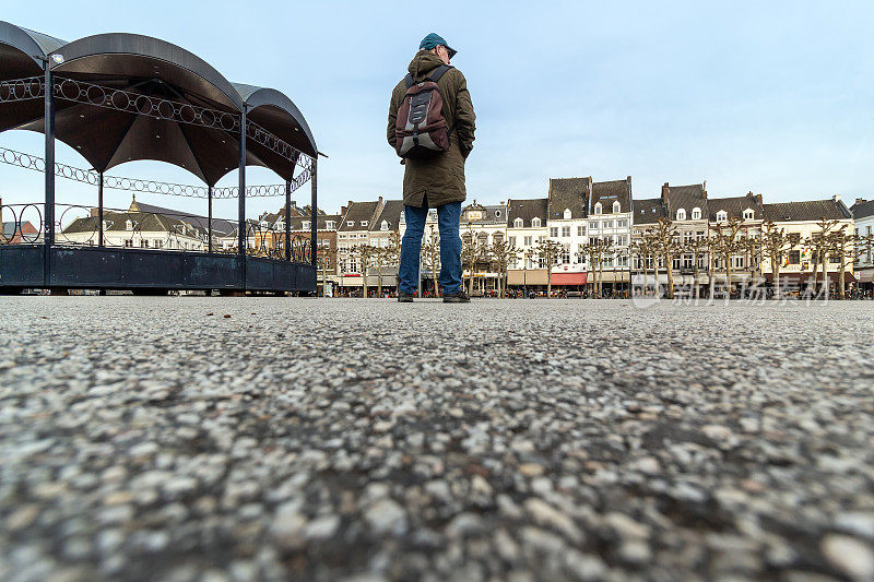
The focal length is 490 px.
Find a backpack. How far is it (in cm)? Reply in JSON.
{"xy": [422, 118], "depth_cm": 287.0}
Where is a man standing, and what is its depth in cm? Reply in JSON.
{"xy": [434, 166], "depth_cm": 300.0}
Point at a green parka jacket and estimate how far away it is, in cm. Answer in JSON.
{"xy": [446, 164], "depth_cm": 299.1}
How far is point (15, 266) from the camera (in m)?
3.891
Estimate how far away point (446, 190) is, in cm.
298.8
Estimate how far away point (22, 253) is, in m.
3.879
